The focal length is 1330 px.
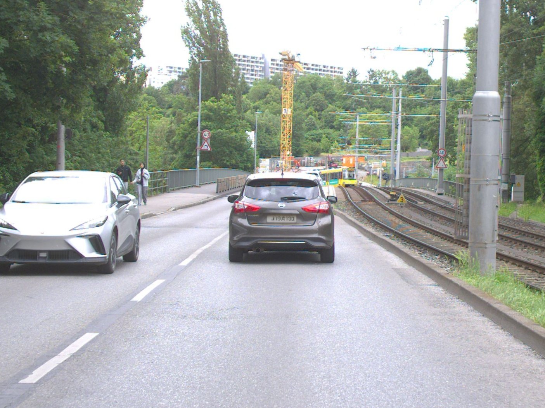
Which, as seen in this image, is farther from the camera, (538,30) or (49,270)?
(538,30)

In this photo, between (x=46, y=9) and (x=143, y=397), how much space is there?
24.3m

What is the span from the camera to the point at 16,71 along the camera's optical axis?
34089 millimetres

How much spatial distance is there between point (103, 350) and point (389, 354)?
240 centimetres

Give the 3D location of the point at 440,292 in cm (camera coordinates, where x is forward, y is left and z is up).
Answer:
(1659, -210, -110)

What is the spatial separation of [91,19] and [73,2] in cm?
62

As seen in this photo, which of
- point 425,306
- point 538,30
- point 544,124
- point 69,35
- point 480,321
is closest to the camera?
point 480,321

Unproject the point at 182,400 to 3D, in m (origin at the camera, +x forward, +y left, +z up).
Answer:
(8.83, 0.59, -1.30)

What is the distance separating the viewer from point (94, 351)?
11116 mm

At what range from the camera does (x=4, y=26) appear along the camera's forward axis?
34.1 metres

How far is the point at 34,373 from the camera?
32.4 feet

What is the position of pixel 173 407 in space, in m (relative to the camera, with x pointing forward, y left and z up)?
(8.59, 0.64, -1.30)

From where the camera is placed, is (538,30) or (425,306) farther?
(538,30)

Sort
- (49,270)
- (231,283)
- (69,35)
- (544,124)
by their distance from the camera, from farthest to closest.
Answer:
(544,124) → (69,35) → (49,270) → (231,283)

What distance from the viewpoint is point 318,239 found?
2097 cm

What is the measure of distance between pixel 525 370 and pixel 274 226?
432 inches

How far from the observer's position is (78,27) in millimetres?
33365

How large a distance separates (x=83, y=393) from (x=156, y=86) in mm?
64362

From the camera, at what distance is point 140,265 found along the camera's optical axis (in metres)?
20.7

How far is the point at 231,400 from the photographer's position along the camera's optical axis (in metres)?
8.83

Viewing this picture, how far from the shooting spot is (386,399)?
29.2 feet

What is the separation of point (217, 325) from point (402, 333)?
1871 mm

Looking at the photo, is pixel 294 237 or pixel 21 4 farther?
pixel 21 4
